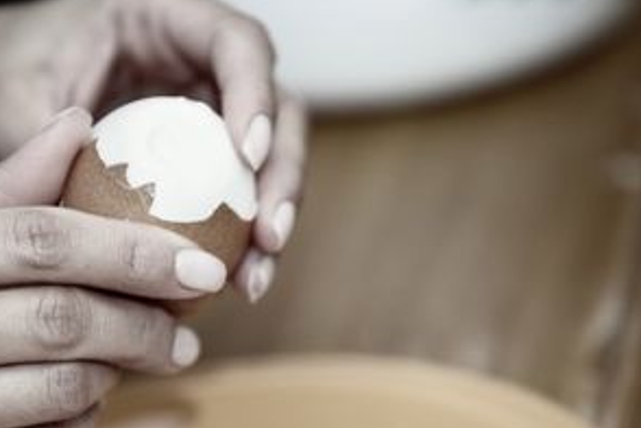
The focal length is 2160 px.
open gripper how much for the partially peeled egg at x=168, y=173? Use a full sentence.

Width-wise, the partially peeled egg at x=168, y=173 comes in at 4.3 centimeters.

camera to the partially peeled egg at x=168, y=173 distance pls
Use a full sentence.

The camera depth at the partially peeled egg at x=168, y=173 is 51.5 centimeters.

